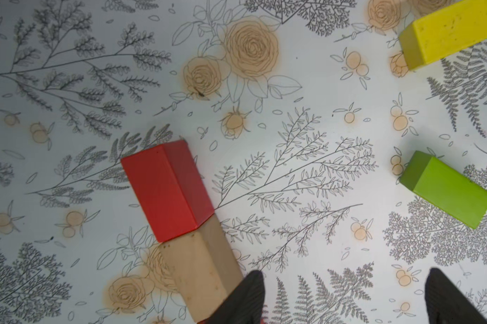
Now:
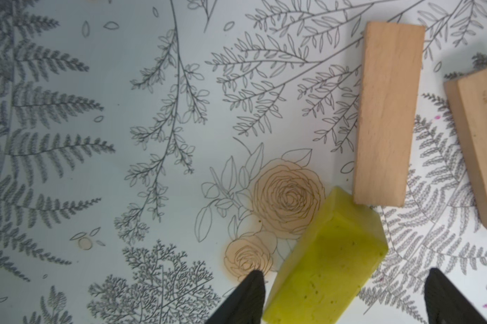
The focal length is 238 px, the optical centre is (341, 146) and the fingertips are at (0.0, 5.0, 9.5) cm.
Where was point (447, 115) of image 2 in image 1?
out of view
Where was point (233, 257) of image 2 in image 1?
[376, 3]
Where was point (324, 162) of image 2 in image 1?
out of view
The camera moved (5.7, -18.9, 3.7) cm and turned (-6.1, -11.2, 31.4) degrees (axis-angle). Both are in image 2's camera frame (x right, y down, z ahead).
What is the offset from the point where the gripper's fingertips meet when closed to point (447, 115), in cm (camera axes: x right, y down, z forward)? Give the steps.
Same point in image 1: out of view, so can't triangulate
Depth ~ 11.7 cm
Right of the camera = (x - centre x) * depth / focal length = (447 - 341) * 11.7 / 238 = 5.2 cm
Down from the camera = (y - centre y) * depth / focal length = (115 - 146) * 11.7 / 238 = -1.5 cm
Offset = (right, down, depth) - fingertips = (5.2, -1.5, 11.7) - (0.0, 5.0, 9.5) = (5.2, -6.5, 2.2) cm
If I closed now, would that point be between the fingertips? no
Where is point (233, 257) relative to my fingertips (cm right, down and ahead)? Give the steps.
Same point in image 1: (376, 3)
Lens distortion: small
With the camera's turn undone = (376, 3) rotated by (6.1, 11.2, -31.4) degrees = (331, -46)
Shift in y = -46 - 257 = -303 px
Pixels from centre = -46 - 146 = -192 px
Depth = (focal length * move down - pixels from centre * move ahead) / shift = (238 * (-18.9) - (-192) * 3.7) / (-303) = (-4498.2 - (-710.4)) / (-303) = -3787.8 / (-303) = 12.5 cm
Right of the camera ~ -5.7 cm
Down from the camera ~ 5.5 cm
Offset = (right, down, depth) - fingertips = (-5.7, 5.5, 12.5) - (0.0, 5.0, 9.5) = (-5.7, 0.5, 3.0) cm
If I closed now, would that point be between the fingertips? no
